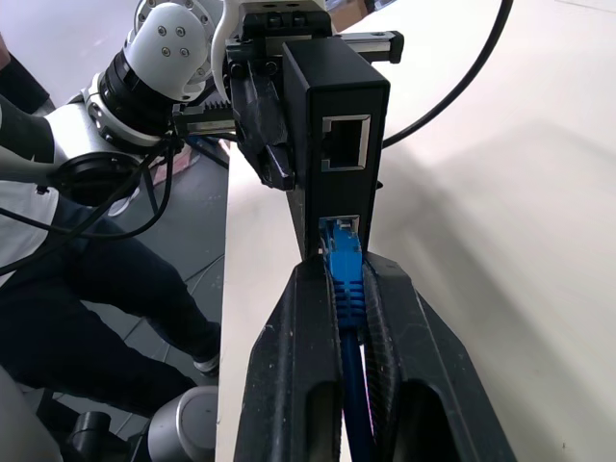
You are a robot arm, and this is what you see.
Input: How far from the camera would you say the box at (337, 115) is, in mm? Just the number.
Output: 88
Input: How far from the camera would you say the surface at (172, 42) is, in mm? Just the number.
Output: 219
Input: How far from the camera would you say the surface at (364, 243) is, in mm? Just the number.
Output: 110
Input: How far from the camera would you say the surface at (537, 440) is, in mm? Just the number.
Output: 152
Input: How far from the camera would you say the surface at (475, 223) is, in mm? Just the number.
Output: 236
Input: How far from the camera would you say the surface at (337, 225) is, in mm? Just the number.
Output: 101
